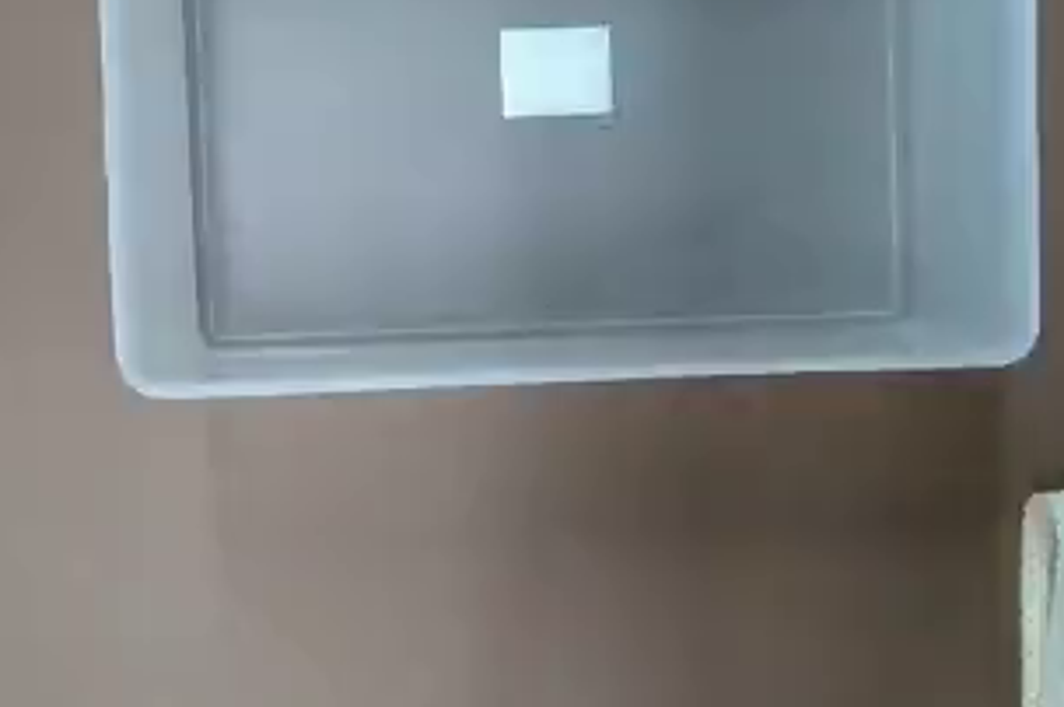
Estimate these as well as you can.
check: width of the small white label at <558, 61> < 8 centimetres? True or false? true
